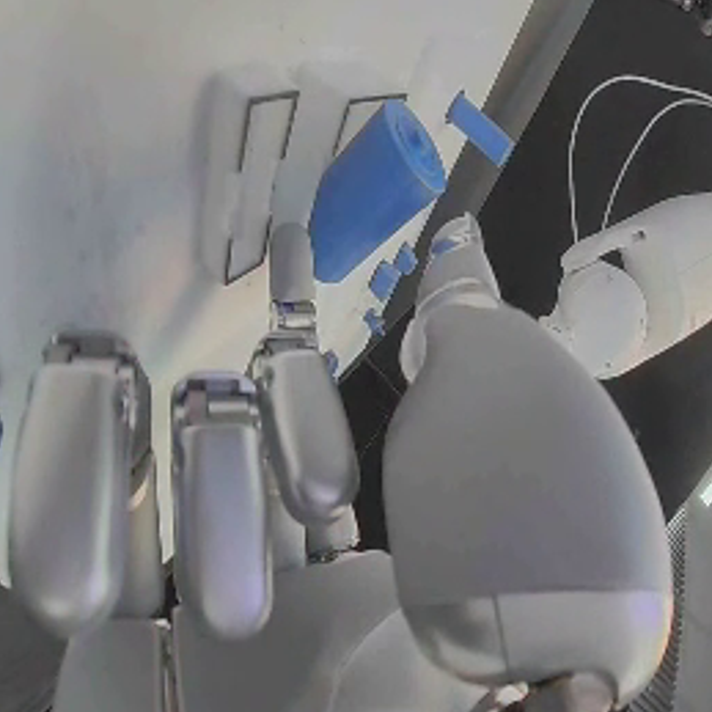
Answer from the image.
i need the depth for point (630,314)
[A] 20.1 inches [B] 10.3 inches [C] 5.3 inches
B
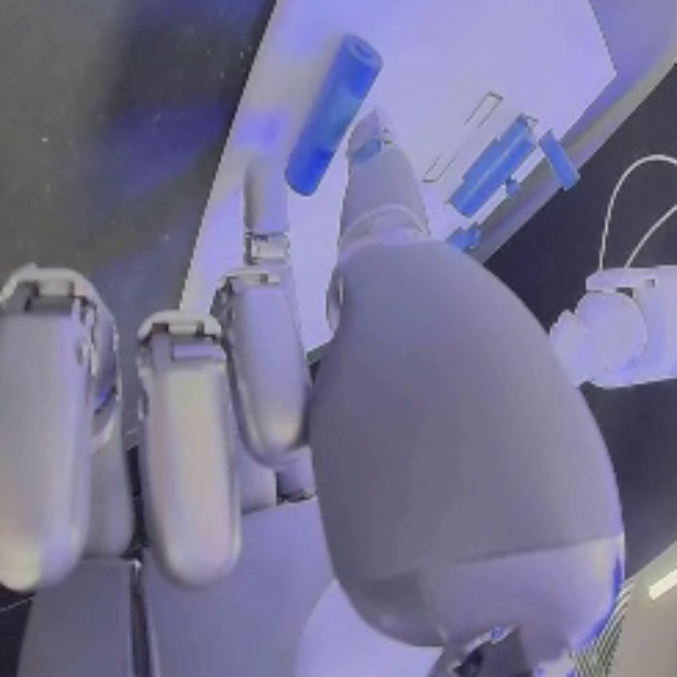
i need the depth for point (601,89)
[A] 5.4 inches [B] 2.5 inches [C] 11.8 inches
C
